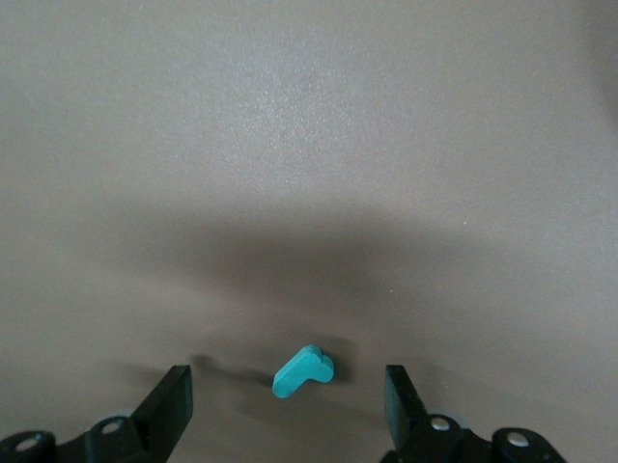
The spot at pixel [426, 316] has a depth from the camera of 16.1 centimeters.
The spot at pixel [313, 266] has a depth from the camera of 15.7 centimeters.
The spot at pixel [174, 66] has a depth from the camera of 14.4 centimeters.
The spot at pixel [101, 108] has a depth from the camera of 14.6 centimeters.
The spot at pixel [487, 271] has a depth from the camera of 15.8 centimeters.
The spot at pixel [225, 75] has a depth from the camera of 14.5 centimeters.
